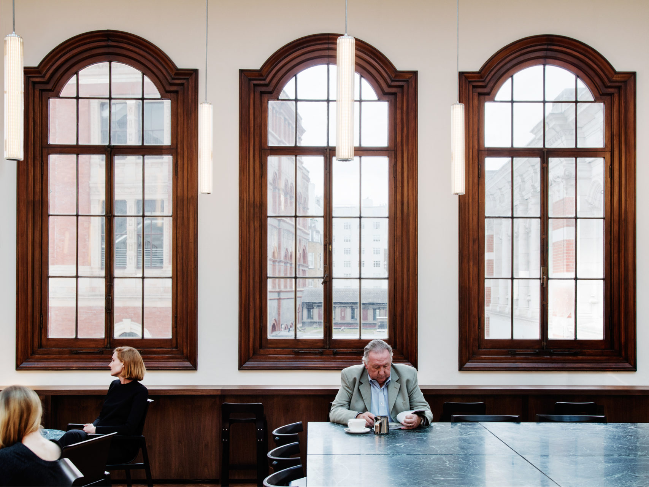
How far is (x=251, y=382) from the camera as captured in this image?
5.63 meters

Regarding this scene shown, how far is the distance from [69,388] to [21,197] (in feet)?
6.41

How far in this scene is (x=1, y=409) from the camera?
2.90 m

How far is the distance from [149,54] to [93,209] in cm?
167

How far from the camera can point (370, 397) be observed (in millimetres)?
4453

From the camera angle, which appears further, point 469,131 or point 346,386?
point 469,131

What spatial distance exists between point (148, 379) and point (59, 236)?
171 centimetres

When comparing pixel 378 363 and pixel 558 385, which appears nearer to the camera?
pixel 378 363

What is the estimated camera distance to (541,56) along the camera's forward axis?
231 inches

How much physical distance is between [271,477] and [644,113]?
521 cm

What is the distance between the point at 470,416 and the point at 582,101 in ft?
11.8

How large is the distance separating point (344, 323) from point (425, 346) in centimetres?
84

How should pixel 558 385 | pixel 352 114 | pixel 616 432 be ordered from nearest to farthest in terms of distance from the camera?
pixel 352 114, pixel 616 432, pixel 558 385

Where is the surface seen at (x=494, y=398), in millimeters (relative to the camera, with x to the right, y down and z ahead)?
(1635, 1484, 5453)

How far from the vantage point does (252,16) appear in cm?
577

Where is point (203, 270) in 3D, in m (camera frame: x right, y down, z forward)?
(-1.21, 0.27, 5.68)

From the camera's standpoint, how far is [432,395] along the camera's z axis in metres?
5.41

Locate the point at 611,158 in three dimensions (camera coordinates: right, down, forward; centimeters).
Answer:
(297, -88, 588)

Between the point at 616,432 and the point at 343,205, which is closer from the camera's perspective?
the point at 616,432

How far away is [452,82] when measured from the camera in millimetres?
5777

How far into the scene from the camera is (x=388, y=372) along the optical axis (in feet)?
14.4

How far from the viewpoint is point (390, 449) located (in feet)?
11.2

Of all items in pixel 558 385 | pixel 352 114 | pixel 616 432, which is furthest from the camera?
pixel 558 385
